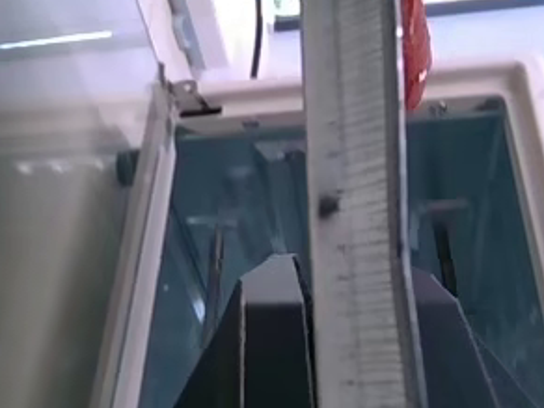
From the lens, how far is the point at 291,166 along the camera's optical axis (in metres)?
0.320

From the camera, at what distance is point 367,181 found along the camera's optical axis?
0.200ft

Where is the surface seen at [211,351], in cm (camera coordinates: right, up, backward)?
(-0.6, -1.5, -7.2)

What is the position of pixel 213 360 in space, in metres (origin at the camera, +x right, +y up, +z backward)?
(-0.006, -0.015, -0.071)

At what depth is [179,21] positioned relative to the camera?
43.6cm

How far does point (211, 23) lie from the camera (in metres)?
0.435

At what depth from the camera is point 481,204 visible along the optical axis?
313mm

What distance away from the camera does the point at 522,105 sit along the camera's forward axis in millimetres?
275

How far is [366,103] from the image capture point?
0.062 m

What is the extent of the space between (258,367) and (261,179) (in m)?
0.257

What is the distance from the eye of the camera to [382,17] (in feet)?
0.204

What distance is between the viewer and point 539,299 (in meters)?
0.239

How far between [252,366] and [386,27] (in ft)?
0.106

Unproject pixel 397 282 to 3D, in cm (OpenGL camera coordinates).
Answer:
(1.0, -0.6, -6.1)
